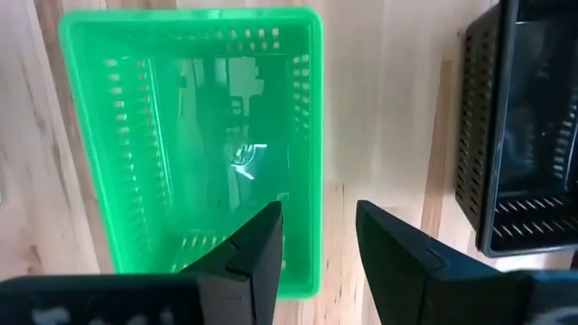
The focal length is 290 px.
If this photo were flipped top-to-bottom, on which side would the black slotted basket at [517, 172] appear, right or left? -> Right
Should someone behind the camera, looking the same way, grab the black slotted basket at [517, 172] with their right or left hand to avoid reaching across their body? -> Right
